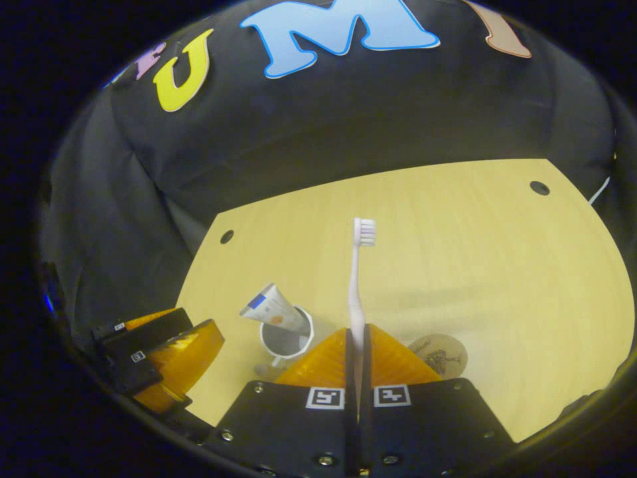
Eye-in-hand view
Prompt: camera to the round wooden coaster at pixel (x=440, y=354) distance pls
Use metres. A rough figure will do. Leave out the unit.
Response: 0.22

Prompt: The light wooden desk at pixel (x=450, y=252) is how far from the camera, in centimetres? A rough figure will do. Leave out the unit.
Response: 32

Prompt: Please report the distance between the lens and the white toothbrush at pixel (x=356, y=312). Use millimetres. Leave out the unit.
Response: 143

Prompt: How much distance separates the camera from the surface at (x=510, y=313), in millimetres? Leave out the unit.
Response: 197

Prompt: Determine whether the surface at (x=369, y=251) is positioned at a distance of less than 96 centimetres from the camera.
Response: yes

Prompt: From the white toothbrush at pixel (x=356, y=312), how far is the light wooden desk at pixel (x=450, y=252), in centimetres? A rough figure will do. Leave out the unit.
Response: 26

